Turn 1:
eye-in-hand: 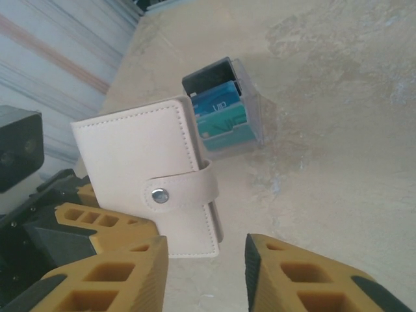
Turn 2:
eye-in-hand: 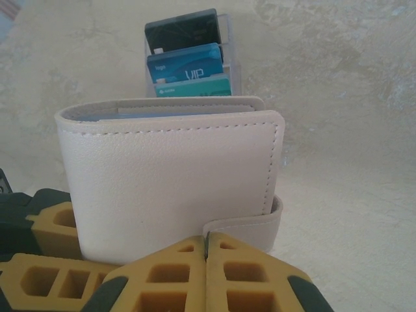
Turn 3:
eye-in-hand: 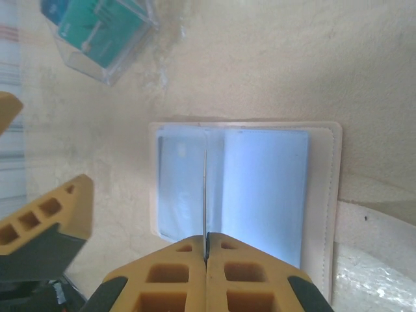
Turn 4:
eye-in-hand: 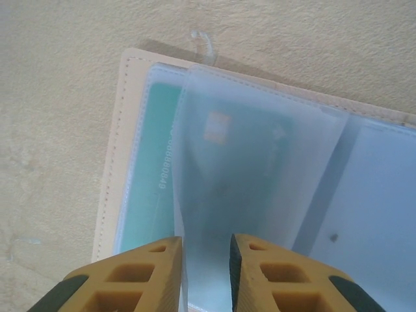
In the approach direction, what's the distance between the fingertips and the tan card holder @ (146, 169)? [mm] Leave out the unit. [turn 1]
61

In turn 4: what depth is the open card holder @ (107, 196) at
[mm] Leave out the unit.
118

